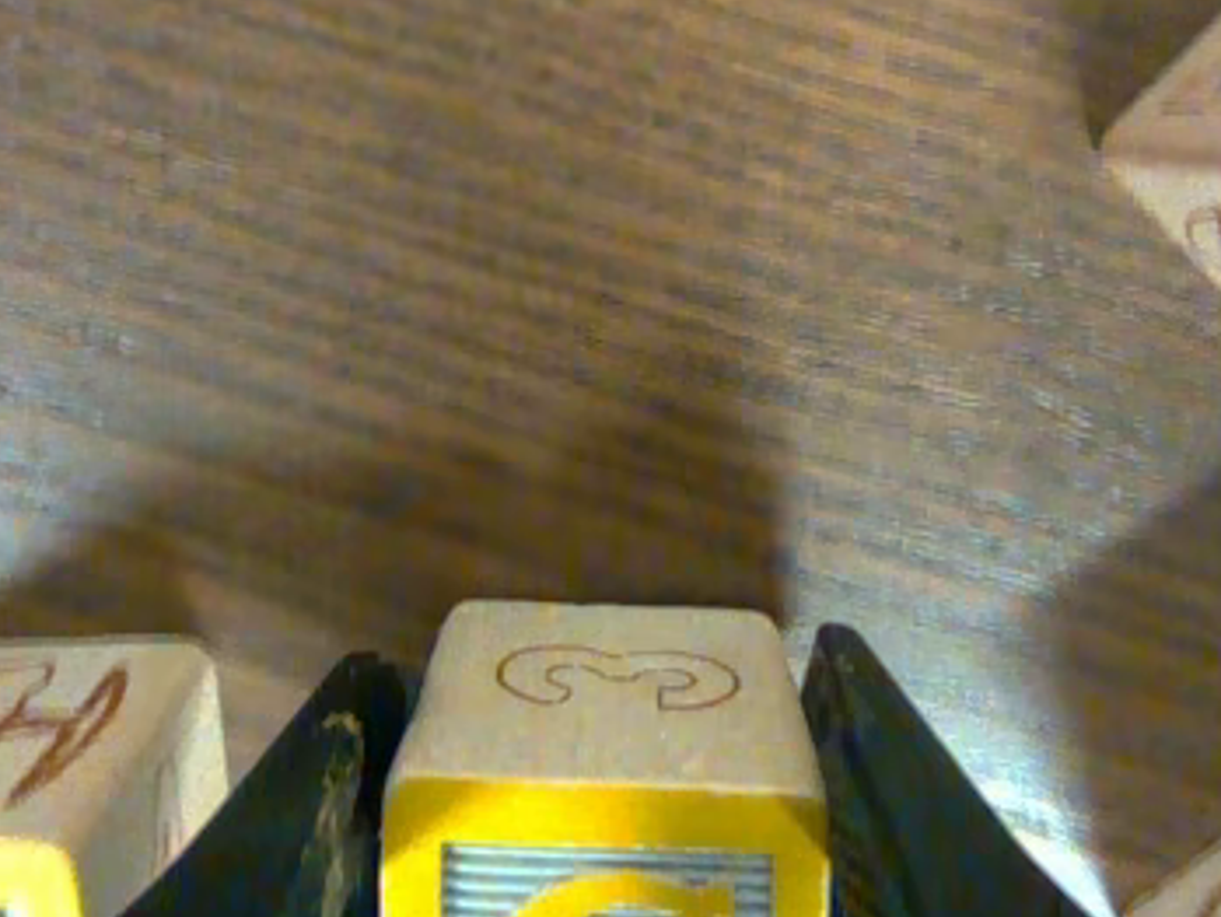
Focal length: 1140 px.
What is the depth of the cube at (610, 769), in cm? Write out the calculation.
Actual size ≈ 2.9 cm
Edge pixels: (393, 769), (816, 769)
Apparent size = 816 − 393 = 423 px
Distance from the camera = focal length × actual size / apparent size = 1140 × 2.9 / 423 = 7.8 cm
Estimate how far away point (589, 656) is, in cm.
9.2
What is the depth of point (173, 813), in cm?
9.3
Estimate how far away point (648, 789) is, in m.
0.074
